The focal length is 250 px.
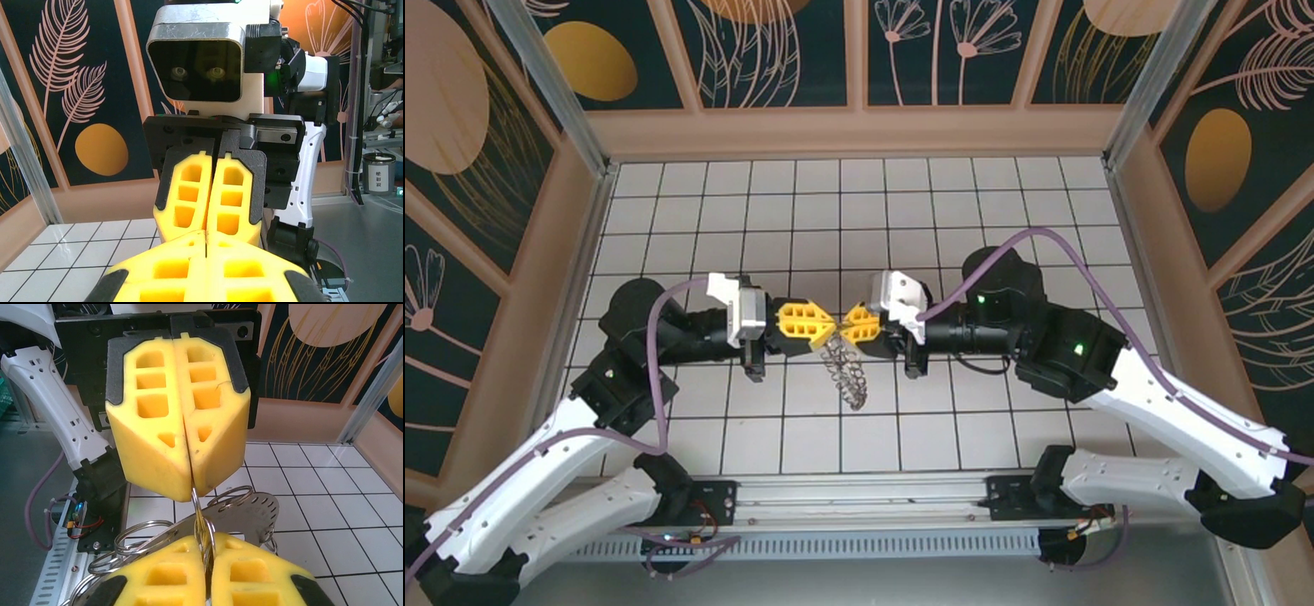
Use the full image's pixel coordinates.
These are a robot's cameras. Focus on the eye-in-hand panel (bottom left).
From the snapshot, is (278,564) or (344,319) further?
(344,319)

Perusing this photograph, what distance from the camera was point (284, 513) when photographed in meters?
0.577

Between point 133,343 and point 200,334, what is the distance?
0.028 meters

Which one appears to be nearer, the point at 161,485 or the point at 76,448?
the point at 161,485

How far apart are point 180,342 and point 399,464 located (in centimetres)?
84.5

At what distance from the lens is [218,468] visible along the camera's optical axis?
0.274 feet

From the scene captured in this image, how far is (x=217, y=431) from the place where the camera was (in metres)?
0.078

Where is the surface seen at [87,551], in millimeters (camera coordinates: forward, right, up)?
(445, -204, -168)

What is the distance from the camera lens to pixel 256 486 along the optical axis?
0.627 metres

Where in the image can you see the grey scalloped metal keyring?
[252,507]

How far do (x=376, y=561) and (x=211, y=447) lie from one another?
60.9cm

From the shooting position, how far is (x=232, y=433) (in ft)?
0.275

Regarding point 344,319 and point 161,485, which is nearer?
point 161,485

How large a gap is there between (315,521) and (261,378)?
0.407 m

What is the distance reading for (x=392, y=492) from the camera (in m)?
0.678

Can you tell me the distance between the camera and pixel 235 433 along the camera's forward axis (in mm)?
85

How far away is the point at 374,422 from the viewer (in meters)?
0.795

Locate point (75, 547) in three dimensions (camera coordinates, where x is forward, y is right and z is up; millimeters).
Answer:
(451, -229, -165)
